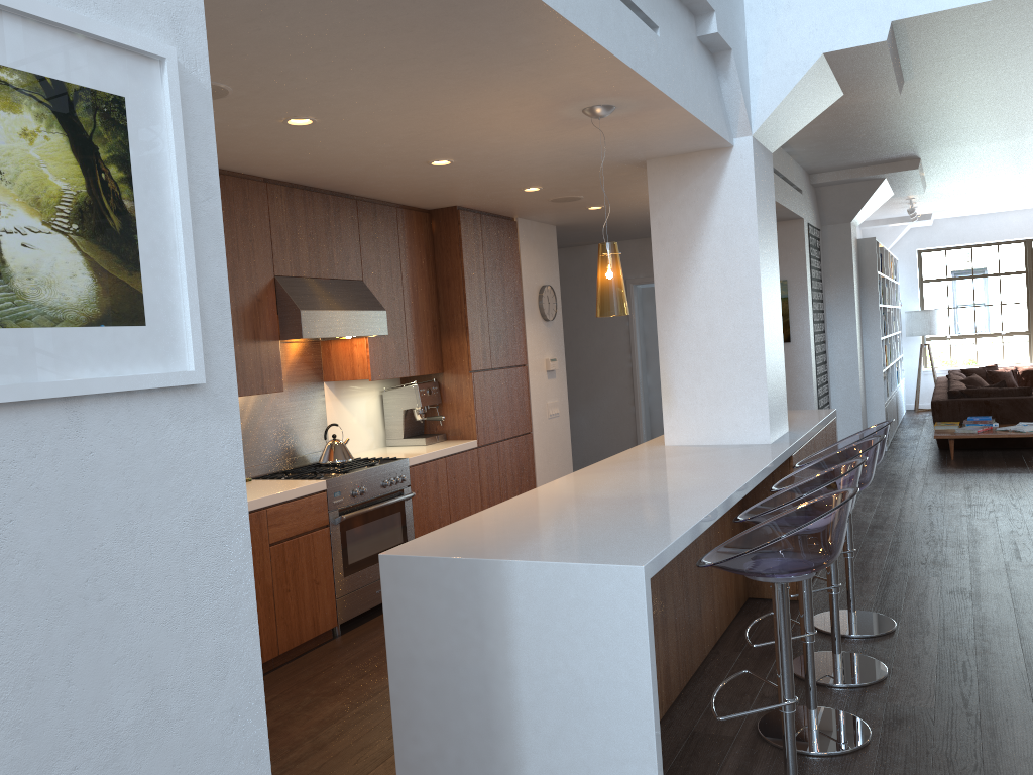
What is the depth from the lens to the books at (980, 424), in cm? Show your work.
Edges: (961, 423), (999, 424)
True size across the view ≈ 39.9 cm
Size in pixels = √((999 - 961)² + (424 - 423)²) = 38 px
Focal length ≈ 890 px
Distance from the camera = focal length × true size / size in pixels = 890 × 39.9 / 38 = 934.5 cm
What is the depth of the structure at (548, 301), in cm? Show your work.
Edges: (547, 284), (548, 321)
True size across the view ≈ 30.7 cm
Size in pixels = √((548 - 547)² + (321 - 284)²) = 37 px
Distance from the camera = focal length × true size / size in pixels = 890 × 30.7 / 37 = 738.5 cm
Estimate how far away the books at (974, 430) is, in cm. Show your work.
Edges: (955, 430), (994, 429)
True size across the view ≈ 40.0 cm
Size in pixels = √((994 - 955)² + (430 - 429)²) = 39 px
Distance from the camera = focal length × true size / size in pixels = 890 × 40.0 / 39 = 912.8 cm
